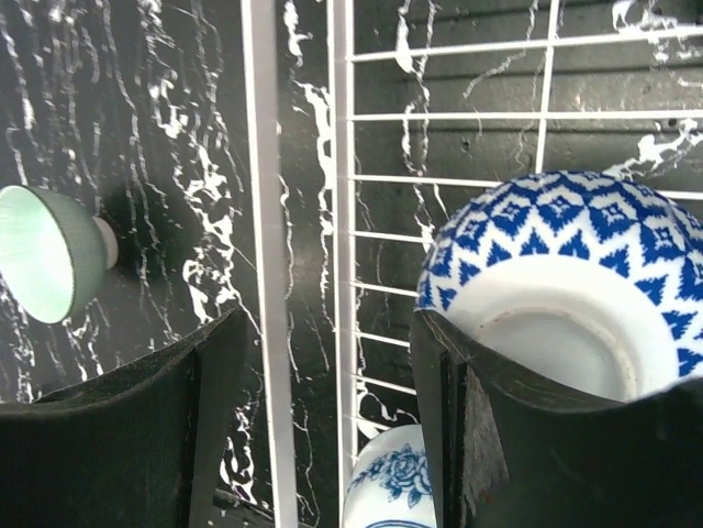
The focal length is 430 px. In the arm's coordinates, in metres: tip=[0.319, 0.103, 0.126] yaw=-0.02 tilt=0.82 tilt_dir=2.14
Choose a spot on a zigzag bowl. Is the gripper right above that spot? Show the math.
Zigzag bowl: at (549, 253)
Spot straight below the gripper: (433, 260)
Error right in the picture ≈ 0.066 m
Error up in the picture ≈ 0.027 m
Picture right, in the arm's axes = (cos(yaw), sin(yaw)) = (cos(-0.02), sin(-0.02)) = (1.000, -0.020)
Picture up, in the arm's axes = (-sin(yaw), cos(yaw)) = (0.020, 1.000)
Move = error right × picture right + error up × picture up = 0.066 × (1.000, -0.020) + 0.027 × (0.020, 1.000) = (0.067, 0.026) m
Goal = tip + move = (0.319, 0.103) + (0.067, 0.026) = (0.386, 0.129) m
Length of the move = √(0.067² + 0.026²) = 0.072 m
Lined up (within 0.02 m)? 0.072 ≥ 0.02, so no
